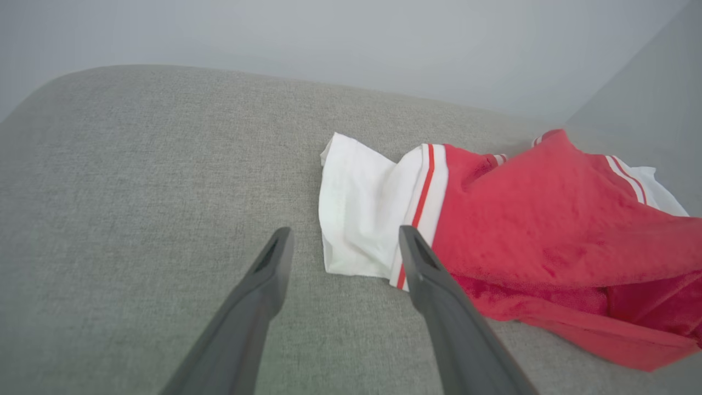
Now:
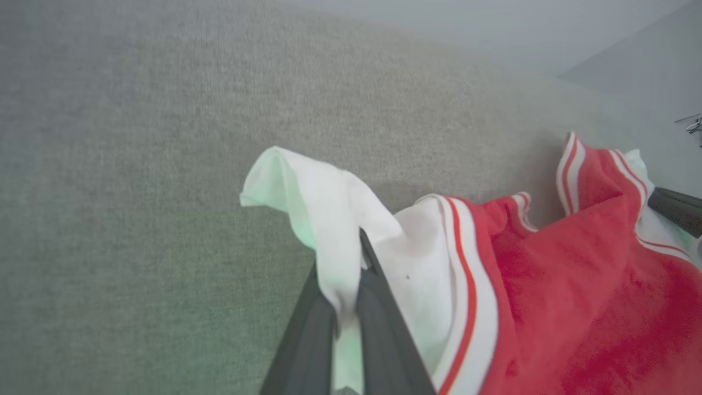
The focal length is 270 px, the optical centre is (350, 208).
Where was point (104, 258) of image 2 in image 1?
[235, 165]
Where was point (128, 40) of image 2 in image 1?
[252, 87]
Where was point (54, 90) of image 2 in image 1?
[217, 102]
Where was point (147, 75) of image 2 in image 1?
[261, 99]
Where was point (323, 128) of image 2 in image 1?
[355, 123]
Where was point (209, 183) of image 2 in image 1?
[291, 140]
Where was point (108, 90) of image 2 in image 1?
[242, 103]
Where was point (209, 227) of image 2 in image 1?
[290, 158]
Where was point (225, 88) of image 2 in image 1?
[300, 105]
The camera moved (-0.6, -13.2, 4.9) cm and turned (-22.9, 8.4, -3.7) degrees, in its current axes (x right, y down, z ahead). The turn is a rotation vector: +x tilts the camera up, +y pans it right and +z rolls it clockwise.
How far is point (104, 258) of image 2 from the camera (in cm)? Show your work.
Same point in image 1: (235, 165)
Lens distortion: too large to triangulate
Depth by eye ≈ 10.8 cm
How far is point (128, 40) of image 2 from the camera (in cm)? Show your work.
Same point in image 1: (252, 87)
Lens distortion: too large to triangulate
Depth by eye ≈ 13.2 cm
